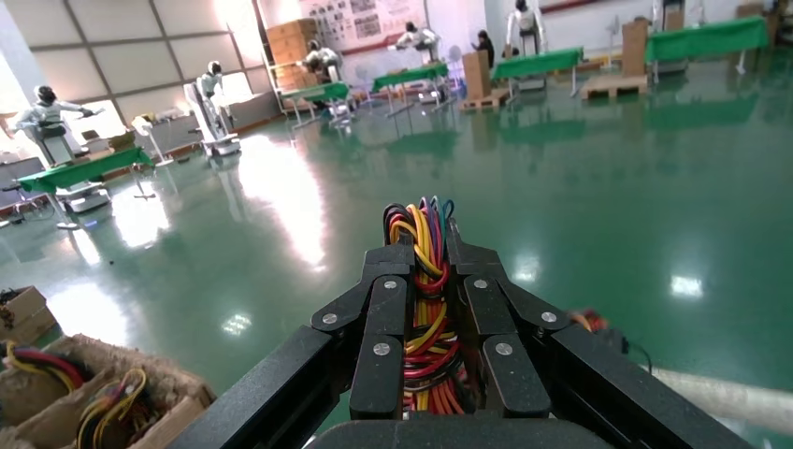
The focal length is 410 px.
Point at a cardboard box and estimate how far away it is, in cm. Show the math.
Pixel: (474, 60)
Edges: (474, 52), (480, 99)
Size in pixels = √((480 - 474)² + (99 - 52)²) = 47 px
Physical size ≈ 73.2 cm
Distance = focal length × physical size / size in pixels = 410 × 73.2 / 47 = 638.6 cm
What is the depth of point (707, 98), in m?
5.055
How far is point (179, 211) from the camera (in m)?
4.507
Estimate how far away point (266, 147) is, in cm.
704.1
